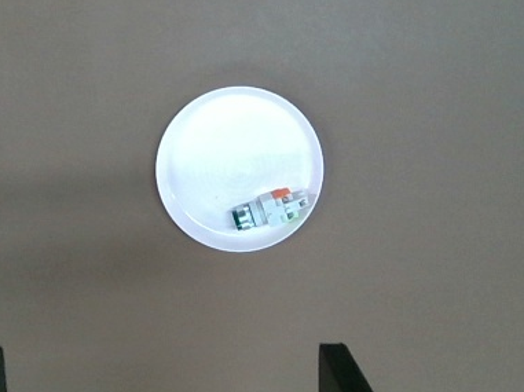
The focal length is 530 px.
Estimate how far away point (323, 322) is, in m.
0.624
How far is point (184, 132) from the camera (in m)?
0.596
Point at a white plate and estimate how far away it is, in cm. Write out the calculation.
Pixel: (238, 171)
Edges: (156, 169), (323, 169)
Apparent span = 323 - 156 = 167 px
True span: about 18.6 cm
Depth = focal length * true span / apparent span = 530 * 18.6 / 167 = 59.0 cm
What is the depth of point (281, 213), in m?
0.574
